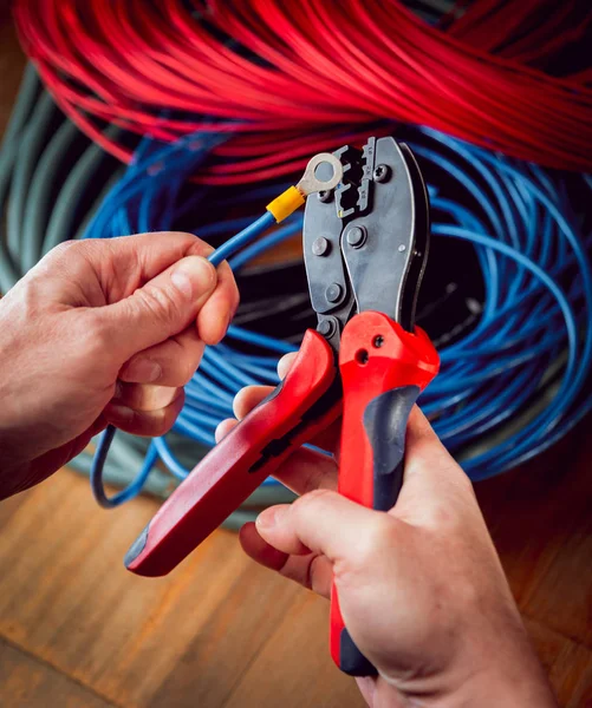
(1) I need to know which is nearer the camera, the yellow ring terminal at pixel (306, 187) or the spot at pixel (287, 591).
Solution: The yellow ring terminal at pixel (306, 187)
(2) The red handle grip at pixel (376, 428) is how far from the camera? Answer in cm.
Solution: ~39.8 centimetres
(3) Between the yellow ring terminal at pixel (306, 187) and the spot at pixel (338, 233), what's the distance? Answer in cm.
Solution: ~2.5 centimetres
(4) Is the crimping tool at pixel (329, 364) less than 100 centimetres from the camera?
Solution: Yes
